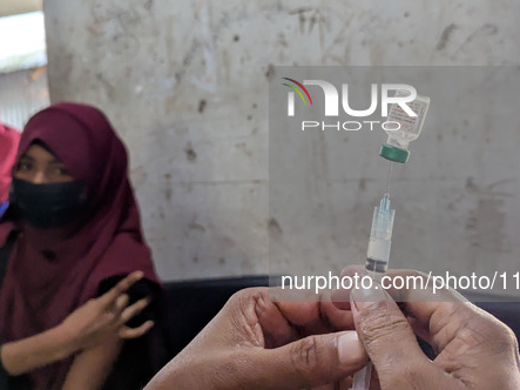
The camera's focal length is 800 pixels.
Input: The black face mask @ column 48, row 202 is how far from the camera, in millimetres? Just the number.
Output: 1503
